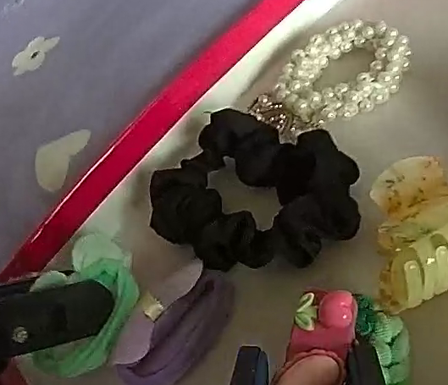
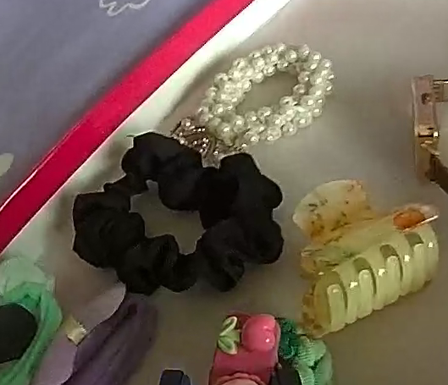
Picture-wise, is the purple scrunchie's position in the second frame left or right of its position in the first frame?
Left
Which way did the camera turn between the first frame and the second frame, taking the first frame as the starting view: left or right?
Right
